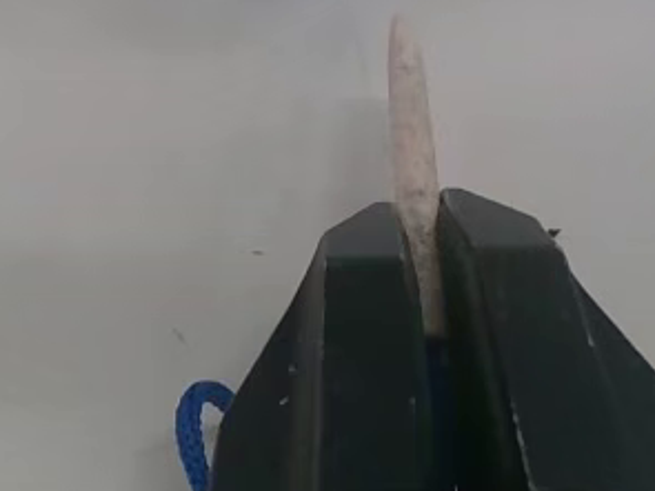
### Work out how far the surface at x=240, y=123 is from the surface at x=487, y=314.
2.9 inches

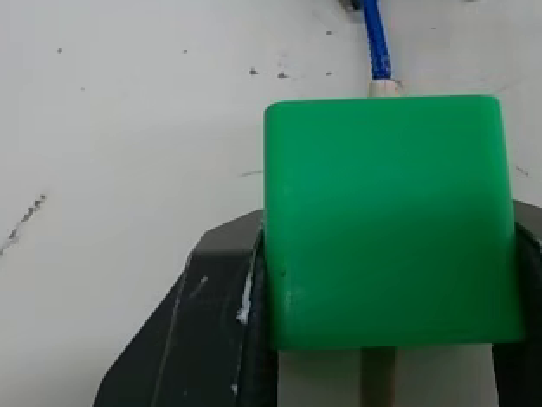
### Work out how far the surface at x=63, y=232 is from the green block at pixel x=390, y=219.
2.3 inches

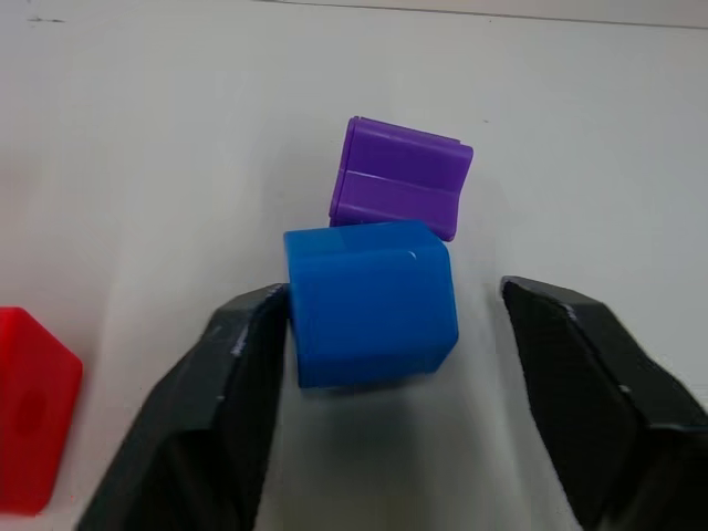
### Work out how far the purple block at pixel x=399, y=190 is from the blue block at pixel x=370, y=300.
1.4 inches

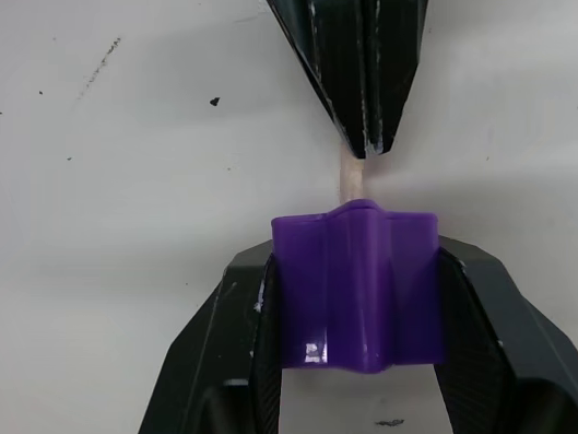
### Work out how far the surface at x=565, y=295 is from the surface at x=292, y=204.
2.6 inches

